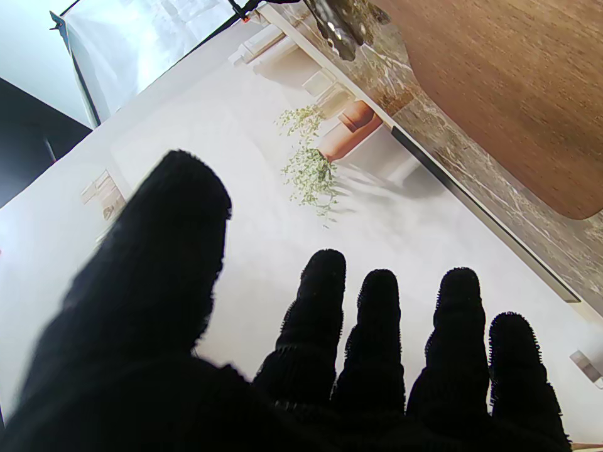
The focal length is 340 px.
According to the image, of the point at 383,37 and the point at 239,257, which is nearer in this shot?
the point at 383,37

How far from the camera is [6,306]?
112.5 centimetres

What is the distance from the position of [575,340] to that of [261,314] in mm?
593

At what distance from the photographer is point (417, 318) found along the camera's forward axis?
0.623 meters

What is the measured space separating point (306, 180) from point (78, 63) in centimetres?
269.7

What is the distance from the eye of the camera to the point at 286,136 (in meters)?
0.895

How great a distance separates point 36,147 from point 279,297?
10.637 ft

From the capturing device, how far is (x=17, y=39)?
2676 mm

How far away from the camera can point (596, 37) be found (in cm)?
16.0

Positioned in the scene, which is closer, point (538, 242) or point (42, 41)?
point (538, 242)

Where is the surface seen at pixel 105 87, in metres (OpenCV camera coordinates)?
(-1.350, -0.963, 2.590)

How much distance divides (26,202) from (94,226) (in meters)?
0.362

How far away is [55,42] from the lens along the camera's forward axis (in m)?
2.667

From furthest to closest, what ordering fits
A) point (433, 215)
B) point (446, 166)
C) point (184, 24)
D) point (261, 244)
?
point (184, 24) > point (261, 244) > point (433, 215) > point (446, 166)

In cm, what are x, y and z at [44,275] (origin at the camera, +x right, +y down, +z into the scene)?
(-74.2, 14.7, 109.9)

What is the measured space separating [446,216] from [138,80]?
2.473 m

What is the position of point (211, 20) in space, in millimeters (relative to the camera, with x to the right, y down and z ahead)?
(-557, -1298, 2269)

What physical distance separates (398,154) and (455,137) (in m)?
0.304

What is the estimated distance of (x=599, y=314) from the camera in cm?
42.5

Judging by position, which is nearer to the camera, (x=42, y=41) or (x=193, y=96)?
(x=193, y=96)

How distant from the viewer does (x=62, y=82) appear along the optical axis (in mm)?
2880

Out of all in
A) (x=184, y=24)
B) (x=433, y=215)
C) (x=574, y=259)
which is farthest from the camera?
(x=184, y=24)

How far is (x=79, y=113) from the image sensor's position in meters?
3.051
